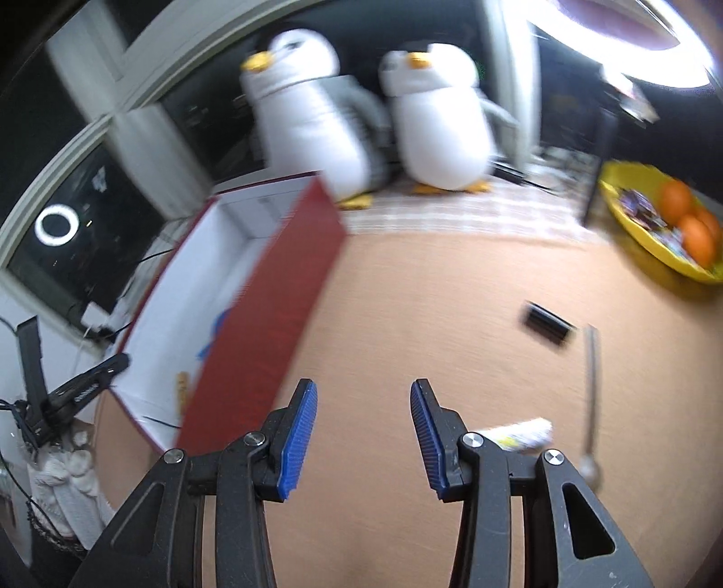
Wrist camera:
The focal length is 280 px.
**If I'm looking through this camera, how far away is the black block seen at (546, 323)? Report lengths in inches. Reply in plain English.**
The black block seen at (546, 323) appears at a camera distance of 8.2 in.

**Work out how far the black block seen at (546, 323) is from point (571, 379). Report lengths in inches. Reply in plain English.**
The straight-line distance between the black block seen at (546, 323) and point (571, 379) is 2.2 in.

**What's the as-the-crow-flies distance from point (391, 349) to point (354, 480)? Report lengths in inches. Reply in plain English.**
The estimated distance from point (354, 480) to point (391, 349) is 4.8 in.

